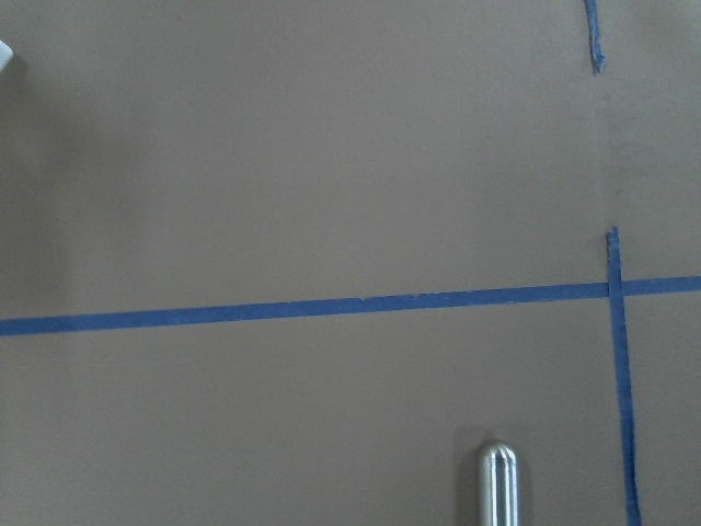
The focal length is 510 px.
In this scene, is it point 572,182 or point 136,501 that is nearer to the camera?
point 136,501

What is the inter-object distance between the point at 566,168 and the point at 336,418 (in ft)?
0.720

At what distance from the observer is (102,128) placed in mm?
313

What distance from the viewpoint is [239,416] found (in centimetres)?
30.7

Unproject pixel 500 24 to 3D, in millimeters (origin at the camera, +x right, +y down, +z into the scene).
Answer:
(99, -161, 340)

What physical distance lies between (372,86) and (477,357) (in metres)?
0.186

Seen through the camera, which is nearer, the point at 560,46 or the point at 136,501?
the point at 136,501

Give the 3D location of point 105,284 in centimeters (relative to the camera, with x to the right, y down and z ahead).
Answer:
(-14.8, 1.1, 30.7)

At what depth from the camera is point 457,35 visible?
337 millimetres

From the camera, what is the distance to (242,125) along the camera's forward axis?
0.320 meters

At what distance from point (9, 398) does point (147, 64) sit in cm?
21.8

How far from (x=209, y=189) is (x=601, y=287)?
0.259 meters

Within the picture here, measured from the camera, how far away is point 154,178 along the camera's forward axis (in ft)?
1.029

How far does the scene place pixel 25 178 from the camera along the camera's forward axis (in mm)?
307

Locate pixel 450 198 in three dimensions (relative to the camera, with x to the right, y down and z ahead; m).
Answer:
(0.064, -0.043, 0.328)

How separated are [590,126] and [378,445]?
250 millimetres

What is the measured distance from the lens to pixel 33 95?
12.25 inches

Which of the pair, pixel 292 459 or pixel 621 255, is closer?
pixel 292 459

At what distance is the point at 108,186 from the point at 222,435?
6.54 inches

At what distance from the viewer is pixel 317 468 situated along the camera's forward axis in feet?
1.012

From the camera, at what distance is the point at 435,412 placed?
31.7 cm
